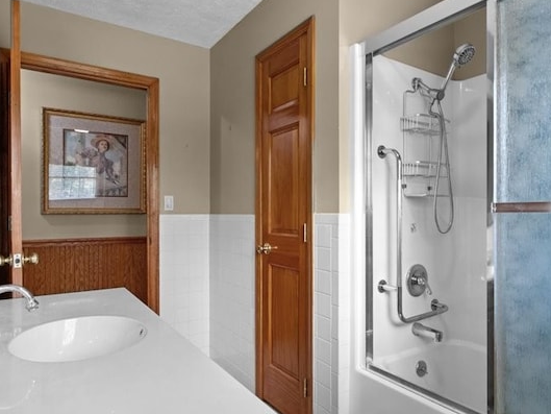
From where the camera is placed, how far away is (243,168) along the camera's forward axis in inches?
108

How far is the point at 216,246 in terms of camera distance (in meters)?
3.11

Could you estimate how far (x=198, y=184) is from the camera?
319 centimetres

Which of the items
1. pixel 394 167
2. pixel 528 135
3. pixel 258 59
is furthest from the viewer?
pixel 258 59

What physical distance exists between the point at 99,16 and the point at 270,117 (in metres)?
1.38

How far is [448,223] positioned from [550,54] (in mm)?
1187

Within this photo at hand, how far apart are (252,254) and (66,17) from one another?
77.3 inches

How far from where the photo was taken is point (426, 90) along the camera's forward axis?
230cm

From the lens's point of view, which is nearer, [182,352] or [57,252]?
[182,352]

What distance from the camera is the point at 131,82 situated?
9.66 feet

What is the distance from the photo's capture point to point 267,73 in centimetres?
250

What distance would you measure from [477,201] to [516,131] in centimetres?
101

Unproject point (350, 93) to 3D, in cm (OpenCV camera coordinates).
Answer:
(36, -55, 197)

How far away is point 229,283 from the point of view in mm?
2926

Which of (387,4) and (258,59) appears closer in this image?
(387,4)

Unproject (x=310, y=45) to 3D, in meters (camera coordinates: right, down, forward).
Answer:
(0.18, -0.82, 2.09)

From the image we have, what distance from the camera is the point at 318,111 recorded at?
6.75 ft

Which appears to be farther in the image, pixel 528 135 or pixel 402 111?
pixel 402 111

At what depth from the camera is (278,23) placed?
238 cm

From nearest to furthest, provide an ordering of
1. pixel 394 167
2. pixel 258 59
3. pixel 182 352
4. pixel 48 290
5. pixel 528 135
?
pixel 182 352, pixel 528 135, pixel 394 167, pixel 258 59, pixel 48 290

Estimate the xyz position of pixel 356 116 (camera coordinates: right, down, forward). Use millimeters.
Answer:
(393, -436, 1967)

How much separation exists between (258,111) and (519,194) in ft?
5.24

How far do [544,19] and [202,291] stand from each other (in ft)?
8.79
